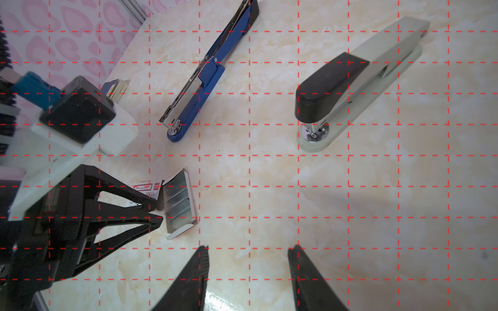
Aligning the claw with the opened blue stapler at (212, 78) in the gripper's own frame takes 2.2 inches left and 2.5 inches up.
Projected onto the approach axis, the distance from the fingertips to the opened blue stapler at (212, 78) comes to 10.5 inches.
